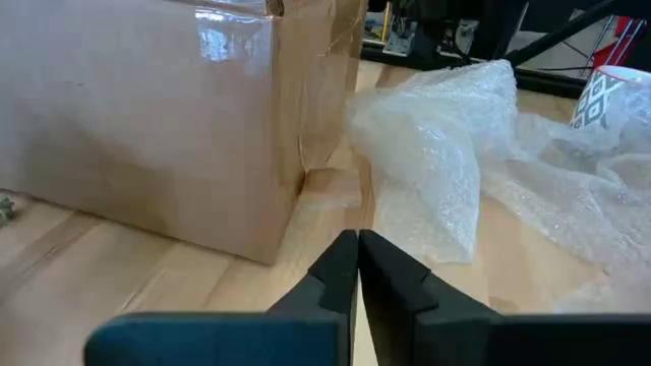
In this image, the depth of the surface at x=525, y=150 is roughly 385 mm.
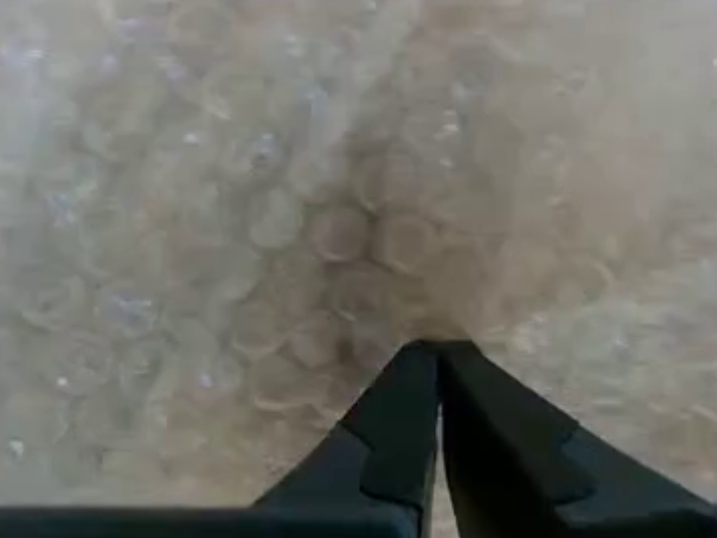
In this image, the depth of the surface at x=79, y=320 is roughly 106 mm.
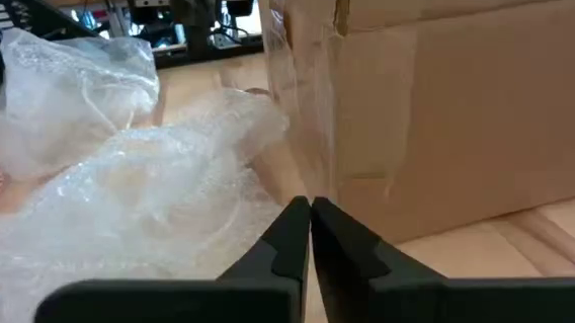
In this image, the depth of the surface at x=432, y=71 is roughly 170 mm.
